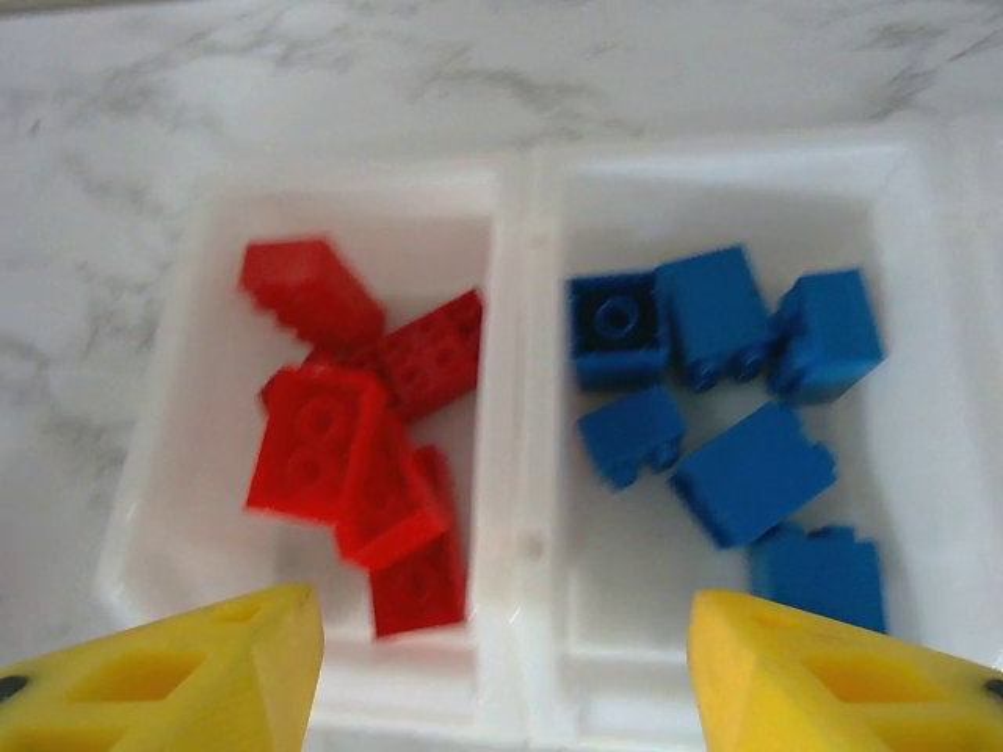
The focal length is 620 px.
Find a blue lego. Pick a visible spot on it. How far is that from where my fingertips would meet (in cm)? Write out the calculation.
Where the fingertips would meet: pixel (505, 619), depth ~ 9.3 cm
Blue lego: pixel (760, 470), depth ~ 19.5 cm
Ahead = object depth - fingertip depth = 19.5 - 9.3 = 10.2 cm
Right of the fingertips ~ 8.2 cm
Down from the fingertips ~ -0.8 cm
Total distance = sqrt(ahead**2 + right**2 + down**2) = sqrt(10.2**2 + 8.2**2 + (-0.8)**2) = 13.1 cm
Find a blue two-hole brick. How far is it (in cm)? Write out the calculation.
Location: (621, 336)
Edge pixels: (615, 275), (624, 388)
Size in pixels = sqrt((624 - 615)**2 + (388 - 275)**2) = 113 px
True size ~ 4.0 cm
Distance = focal length * true size / size in pixels = 620 * 4.0 / 113 = 21.9 cm
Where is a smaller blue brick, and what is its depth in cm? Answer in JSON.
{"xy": [823, 320], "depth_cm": 19.3}
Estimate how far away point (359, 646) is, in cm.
20.4
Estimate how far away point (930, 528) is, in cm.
16.8
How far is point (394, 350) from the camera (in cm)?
24.6
